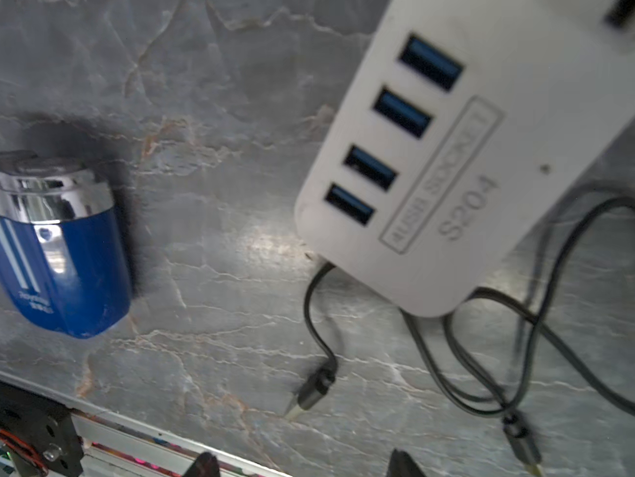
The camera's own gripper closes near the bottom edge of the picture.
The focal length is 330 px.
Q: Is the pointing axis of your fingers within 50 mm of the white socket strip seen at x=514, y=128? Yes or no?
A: No
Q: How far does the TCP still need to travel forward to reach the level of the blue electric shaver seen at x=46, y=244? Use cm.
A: 4.9 cm
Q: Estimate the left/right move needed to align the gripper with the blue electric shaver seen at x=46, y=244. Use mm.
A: Left by 93 mm
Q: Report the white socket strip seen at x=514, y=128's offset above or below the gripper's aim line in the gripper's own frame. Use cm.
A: Up by 8.5 cm
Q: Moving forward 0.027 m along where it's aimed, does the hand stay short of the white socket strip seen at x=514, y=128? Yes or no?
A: No
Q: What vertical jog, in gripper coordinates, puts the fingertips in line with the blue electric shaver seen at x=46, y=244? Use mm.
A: Up by 47 mm
